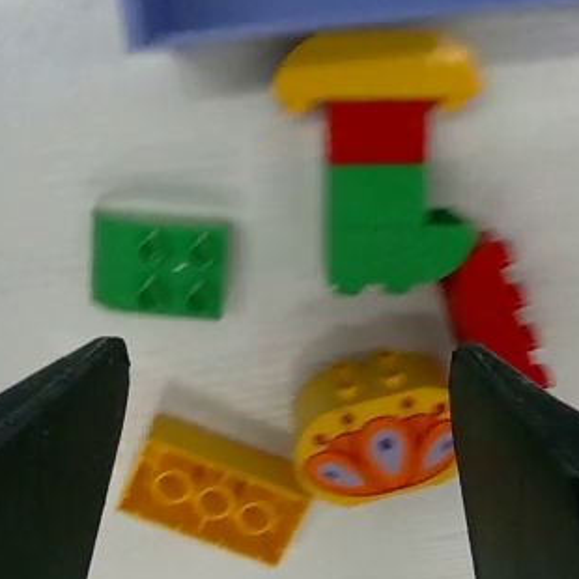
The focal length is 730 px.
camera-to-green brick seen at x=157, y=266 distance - 23.8 cm
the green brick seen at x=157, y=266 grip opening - 4.3 cm
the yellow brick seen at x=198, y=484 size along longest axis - 6.3 cm
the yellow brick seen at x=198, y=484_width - 3.7 cm
